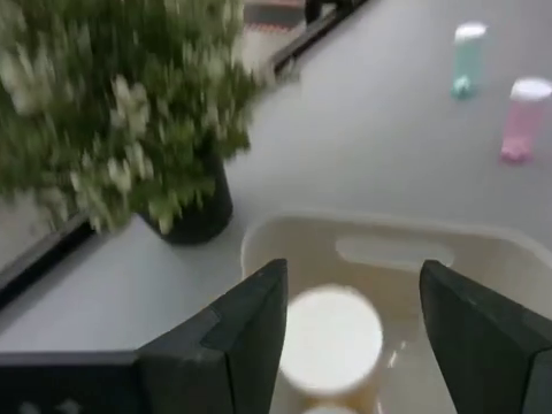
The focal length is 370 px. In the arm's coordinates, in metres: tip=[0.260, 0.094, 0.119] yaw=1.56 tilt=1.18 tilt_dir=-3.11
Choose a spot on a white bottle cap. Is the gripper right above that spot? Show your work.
White bottle cap: at (329, 338)
Going straight down, the gripper lands at: (362, 367)
Gap right in the picture ≈ -0.014 m
Gap up in the picture ≈ 0.013 m
Picture right, in the arm's axes = (cos(yaw), sin(yaw)) = (cos(1.56), sin(1.56)) = (0.011, 1.000)
Picture up, in the arm's axes = (-sin(yaw), cos(yaw)) = (-1.000, 0.011)
Move = gap right * picture right + gap up * picture up = -0.014 * (0.011, 1.000) + 0.013 * (-1.000, 0.011) = (-0.013, -0.014) m
New position = tip + move = (0.260, 0.094) + (-0.013, -0.014) = (0.247, 0.080) m
Distance to move = sqrt((-0.013)^2 + (-0.014)^2) = 0.019 m
Lined up (within 0.02 m)? 0.019 < 0.02, so yes
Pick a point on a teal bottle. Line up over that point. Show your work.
Teal bottle: at (468, 58)
Going straight down, the gripper lands at: (362, 367)
Gap right in the picture ≈ 0.127 m
Gap up in the picture ≈ 0.301 m
Picture right, in the arm's axes = (cos(yaw), sin(yaw)) = (cos(1.56), sin(1.56)) = (0.011, 1.000)
Picture up, in the arm's axes = (-sin(yaw), cos(yaw)) = (-1.000, 0.011)
Move = gap right * picture right + gap up * picture up = 0.127 * (0.011, 1.000) + 0.301 * (-1.000, 0.011) = (-0.300, 0.130) m
New position = tip + move = (0.260, 0.094) + (-0.300, 0.130) = (-0.040, 0.224) m
Distance to move = sqrt((-0.300)^2 + 0.130^2) = 0.327 m
Lined up to begin with (within 0.02 m)? 0.327 >= 0.02, so no
